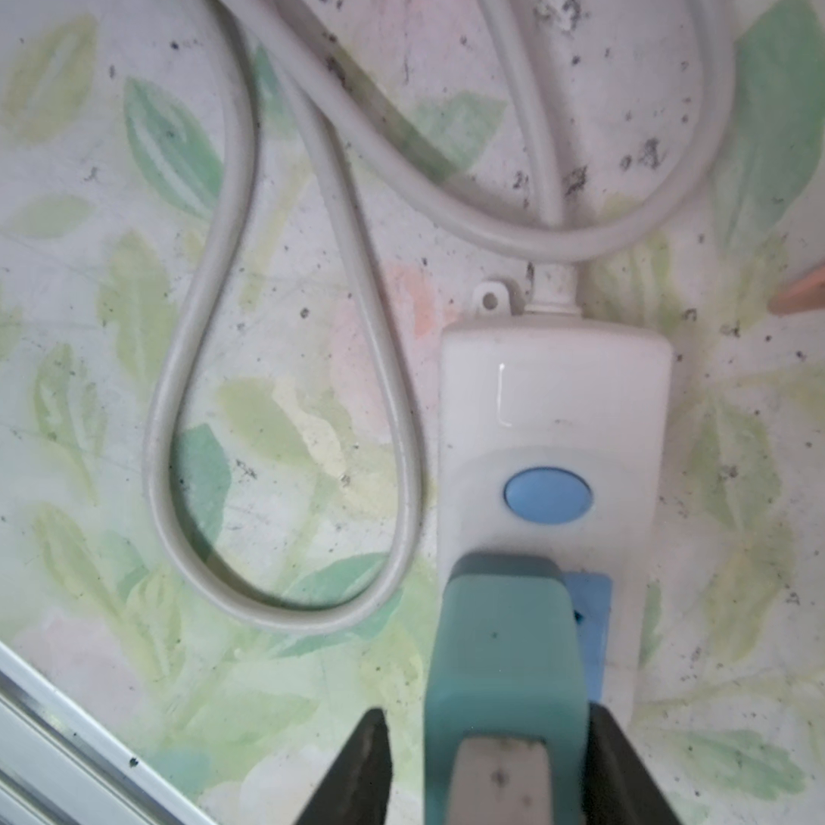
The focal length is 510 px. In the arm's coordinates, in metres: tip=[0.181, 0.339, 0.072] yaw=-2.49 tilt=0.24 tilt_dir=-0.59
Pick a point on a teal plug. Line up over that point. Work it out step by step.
Teal plug: pixel (504, 640)
Spot straight below the gripper: (479, 736)
Offset right in the picture: about 0.005 m
Offset up in the picture: about 0.019 m
Picture right, in the arm's axes = (cos(yaw), sin(yaw)) = (cos(-2.49), sin(-2.49)) = (-0.795, -0.606)
Picture up, in the arm's axes = (-sin(yaw), cos(yaw)) = (0.606, -0.795)
Move = offset right * picture right + offset up * picture up = 0.005 * (-0.795, -0.606) + 0.019 * (0.606, -0.795) = (0.008, -0.018) m
New position = tip + move = (0.181, 0.339) + (0.008, -0.018) = (0.189, 0.321) m
Length of the move = sqrt(0.008^2 + (-0.018)^2) = 0.01970 m
Lined up before the move (within 0.02 m)? 0.01970 < 0.02, so yes
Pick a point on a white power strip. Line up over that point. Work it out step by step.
White power strip: pixel (551, 404)
Spot straight below the gripper: (479, 736)
Offset right in the picture: about 0.014 m
Offset up in the picture: about 0.053 m
Picture right, in the arm's axes = (cos(yaw), sin(yaw)) = (cos(-2.49), sin(-2.49)) = (-0.795, -0.606)
Picture up, in the arm's axes = (-sin(yaw), cos(yaw)) = (0.606, -0.795)
Move = offset right * picture right + offset up * picture up = 0.014 * (-0.795, -0.606) + 0.053 * (0.606, -0.795) = (0.021, -0.051) m
New position = tip + move = (0.181, 0.339) + (0.021, -0.051) = (0.202, 0.288) m
Length of the move = sqrt(0.021^2 + (-0.051)^2) = 0.055 m
Lined up before the move (within 0.02 m)? 0.055 >= 0.02, so no
